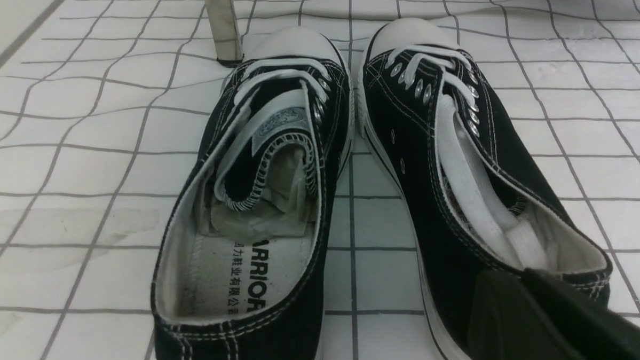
<question>From where this photo was taken, how far away is the surface at (129, 191), in centimeters?</question>
<answer>Roughly 30.4cm.</answer>
<question>Pick the farther one: the surface at (400, 351) or the surface at (543, 127).</question>
<answer>The surface at (543, 127).</answer>
<question>At what distance from the camera does the surface at (132, 258) appear, in centimeters?</question>
<answer>Roughly 26.7cm.</answer>
<question>What distance is the surface at (285, 77) from the camera at, in centimeters?</question>
<answer>Roughly 26.5cm.</answer>
